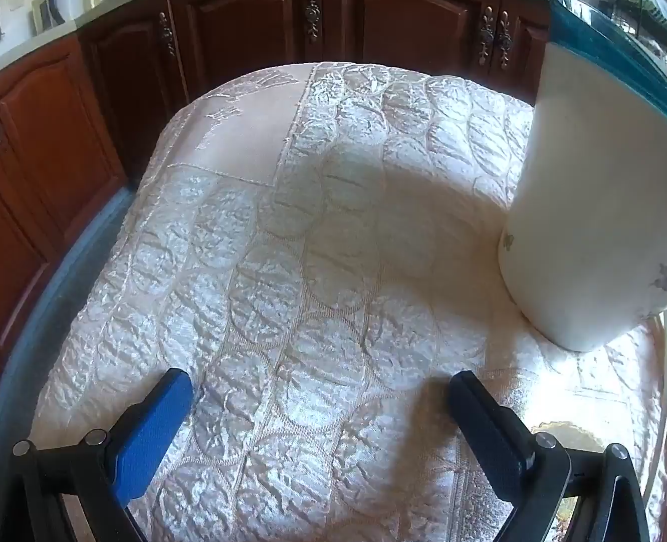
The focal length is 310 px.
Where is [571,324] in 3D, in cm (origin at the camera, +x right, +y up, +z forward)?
(10.2, -2.1, 10.2)

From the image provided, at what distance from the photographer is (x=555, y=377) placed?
10.9 centimetres

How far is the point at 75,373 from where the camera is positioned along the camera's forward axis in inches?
3.78

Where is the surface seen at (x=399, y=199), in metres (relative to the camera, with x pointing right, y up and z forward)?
(0.033, 0.036, 0.149)

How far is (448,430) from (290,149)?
0.149 m

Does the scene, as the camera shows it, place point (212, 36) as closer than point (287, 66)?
No

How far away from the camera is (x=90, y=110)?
704 mm

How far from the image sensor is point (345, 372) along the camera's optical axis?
10.8 cm

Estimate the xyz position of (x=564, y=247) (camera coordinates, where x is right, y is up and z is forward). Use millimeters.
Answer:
(85, 10, 90)

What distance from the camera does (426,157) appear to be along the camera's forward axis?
0.529 feet

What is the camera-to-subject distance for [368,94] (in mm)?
176

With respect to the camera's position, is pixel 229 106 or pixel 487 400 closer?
pixel 487 400

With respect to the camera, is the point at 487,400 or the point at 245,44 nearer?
the point at 487,400

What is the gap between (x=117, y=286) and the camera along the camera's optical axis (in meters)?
0.119

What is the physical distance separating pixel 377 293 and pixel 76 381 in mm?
140

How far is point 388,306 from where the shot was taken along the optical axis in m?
0.124

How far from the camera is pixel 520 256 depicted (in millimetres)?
119

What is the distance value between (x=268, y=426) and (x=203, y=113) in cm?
19.2

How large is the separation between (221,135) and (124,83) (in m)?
0.948

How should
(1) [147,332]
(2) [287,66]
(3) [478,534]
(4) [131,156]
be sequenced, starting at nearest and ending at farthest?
(3) [478,534], (1) [147,332], (2) [287,66], (4) [131,156]

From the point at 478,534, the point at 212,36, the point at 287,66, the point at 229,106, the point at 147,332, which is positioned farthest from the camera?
the point at 212,36

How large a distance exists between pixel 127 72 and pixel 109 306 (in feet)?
3.233

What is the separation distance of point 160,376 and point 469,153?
19.8 cm
